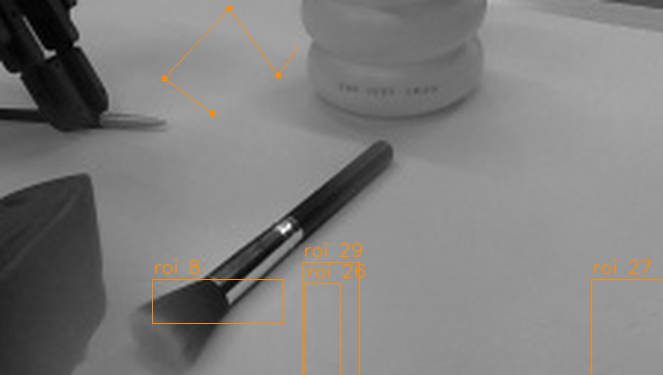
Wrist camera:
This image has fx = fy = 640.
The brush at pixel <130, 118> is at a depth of 0.364 metres.
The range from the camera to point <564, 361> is 0.210 metres.
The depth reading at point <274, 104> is 0.376 metres.
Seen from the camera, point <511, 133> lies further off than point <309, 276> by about 0.075 metres.
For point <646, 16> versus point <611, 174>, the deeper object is point <646, 16>.
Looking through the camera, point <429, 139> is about 0.331 metres away.
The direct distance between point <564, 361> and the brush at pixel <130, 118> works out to 0.264 metres.
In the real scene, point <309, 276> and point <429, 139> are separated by 0.115 metres, point to point.
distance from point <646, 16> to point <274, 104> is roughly 0.319 metres
